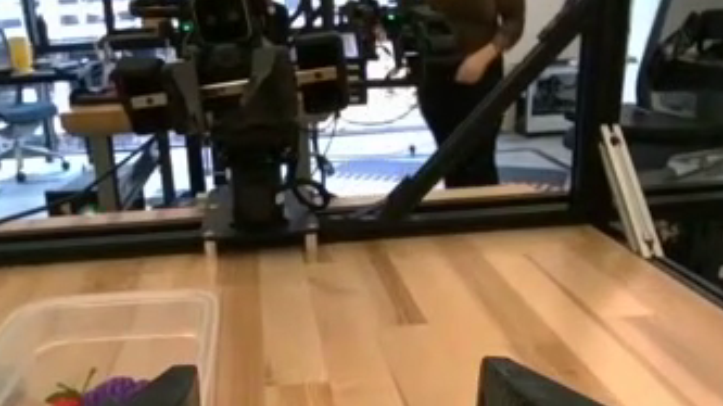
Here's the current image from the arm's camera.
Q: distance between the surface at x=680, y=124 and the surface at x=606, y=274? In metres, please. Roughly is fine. 2.13 m
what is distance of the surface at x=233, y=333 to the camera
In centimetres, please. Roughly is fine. 55 cm
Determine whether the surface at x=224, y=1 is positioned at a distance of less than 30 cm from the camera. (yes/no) no
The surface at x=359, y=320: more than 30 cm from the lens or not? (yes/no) yes
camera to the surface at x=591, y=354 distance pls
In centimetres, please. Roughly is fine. 51 cm
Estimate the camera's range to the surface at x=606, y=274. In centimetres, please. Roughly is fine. 66 cm
